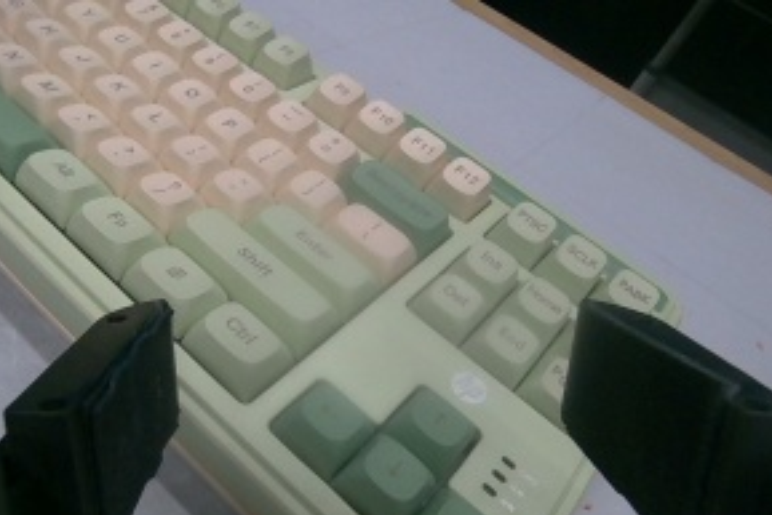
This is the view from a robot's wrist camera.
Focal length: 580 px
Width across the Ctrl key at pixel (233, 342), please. Best guess: 0.9 in.
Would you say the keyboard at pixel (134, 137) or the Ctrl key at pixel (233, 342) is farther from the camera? The keyboard is the more distant one.
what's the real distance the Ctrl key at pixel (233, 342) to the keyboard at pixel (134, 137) Best guess: 3.3 in.
